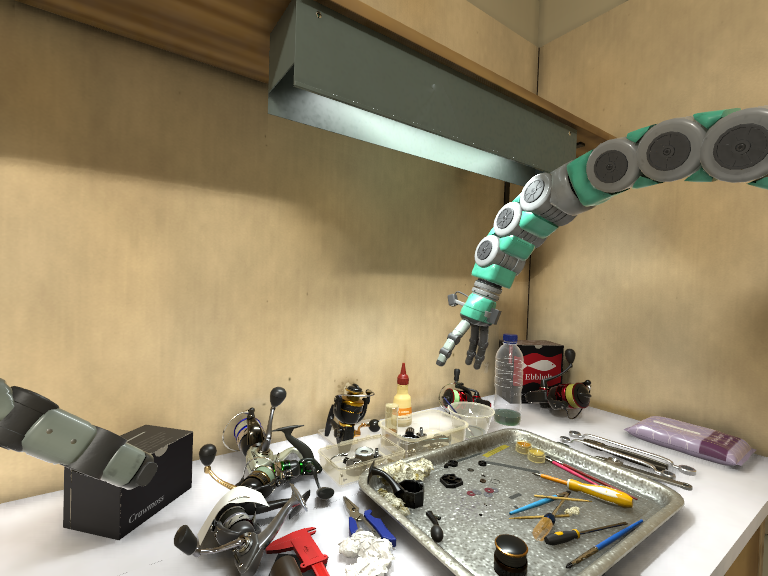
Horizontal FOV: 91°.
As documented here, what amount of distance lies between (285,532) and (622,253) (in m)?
0.959

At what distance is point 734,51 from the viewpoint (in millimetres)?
791

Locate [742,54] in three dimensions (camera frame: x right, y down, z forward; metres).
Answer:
(0.739, -0.481, 0.780)

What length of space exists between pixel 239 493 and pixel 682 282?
0.976 metres

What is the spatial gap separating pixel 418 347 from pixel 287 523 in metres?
0.510

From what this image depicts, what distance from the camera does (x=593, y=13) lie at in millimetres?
1041

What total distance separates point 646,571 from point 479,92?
713 mm

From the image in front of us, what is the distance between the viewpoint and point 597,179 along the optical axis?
0.601 m

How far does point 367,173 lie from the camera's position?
2.705 ft

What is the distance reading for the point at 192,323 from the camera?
2.089ft

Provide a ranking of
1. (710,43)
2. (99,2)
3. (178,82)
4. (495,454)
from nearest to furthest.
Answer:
(99,2), (178,82), (495,454), (710,43)

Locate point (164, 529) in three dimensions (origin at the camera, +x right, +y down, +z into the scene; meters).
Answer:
(-0.272, 0.299, 0.469)

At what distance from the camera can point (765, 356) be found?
0.744 meters

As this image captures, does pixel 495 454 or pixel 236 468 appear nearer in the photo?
pixel 236 468

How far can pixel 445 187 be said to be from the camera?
0.959m

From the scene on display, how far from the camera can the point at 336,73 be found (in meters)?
0.502

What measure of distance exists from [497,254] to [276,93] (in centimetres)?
48.9

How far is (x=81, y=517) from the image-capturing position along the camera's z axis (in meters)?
0.459

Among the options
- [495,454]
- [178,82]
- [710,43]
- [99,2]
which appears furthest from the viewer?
[710,43]

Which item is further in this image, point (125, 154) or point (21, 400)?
point (125, 154)

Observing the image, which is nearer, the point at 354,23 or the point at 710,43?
the point at 354,23

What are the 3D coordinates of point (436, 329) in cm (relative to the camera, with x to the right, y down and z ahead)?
(13.3, 10.5, 95.8)

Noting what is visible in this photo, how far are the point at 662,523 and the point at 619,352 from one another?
0.550m
